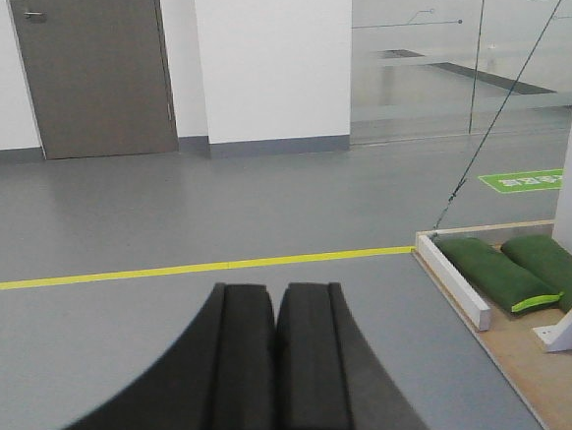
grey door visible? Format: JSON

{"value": true}

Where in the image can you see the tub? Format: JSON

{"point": null}

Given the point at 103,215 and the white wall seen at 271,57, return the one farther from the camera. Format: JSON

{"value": "white wall seen at 271,57"}

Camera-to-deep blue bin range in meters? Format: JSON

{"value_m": null}

